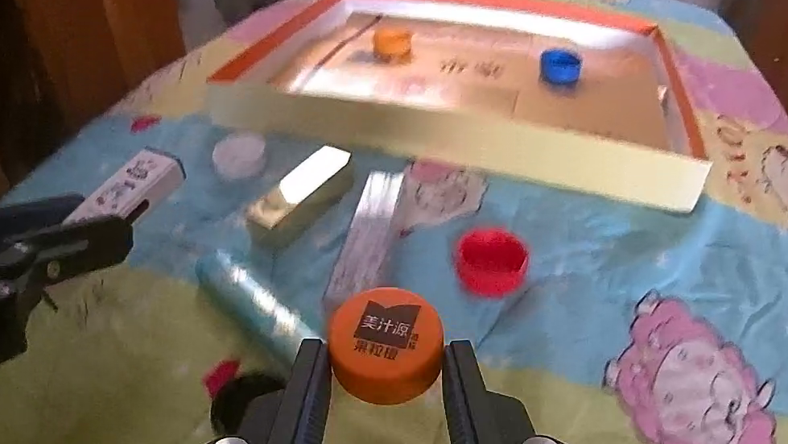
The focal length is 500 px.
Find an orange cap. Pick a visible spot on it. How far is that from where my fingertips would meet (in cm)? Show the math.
Where the fingertips would meet: pixel (394, 362), depth ≈ 12.9 cm
Orange cap: pixel (383, 337), depth ≈ 12.1 cm
Forward = object depth - fingertip depth = 12.1 - 12.9 = -0.8 cm
Right of the fingertips ≈ -0.3 cm
Down from the fingertips ≈ -0.9 cm
Total distance = √(forward² + right² + down²) = √((-0.8)² + (-0.3)² + (-0.9)²) = 1.2 cm
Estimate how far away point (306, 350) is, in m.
0.114
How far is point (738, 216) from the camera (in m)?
0.231
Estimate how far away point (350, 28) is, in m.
0.428
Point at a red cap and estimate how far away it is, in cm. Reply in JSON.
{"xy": [490, 260], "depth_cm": 21.0}
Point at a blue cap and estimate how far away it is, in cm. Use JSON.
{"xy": [562, 64], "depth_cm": 33.2}
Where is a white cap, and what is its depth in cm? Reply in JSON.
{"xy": [240, 155], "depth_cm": 26.6}
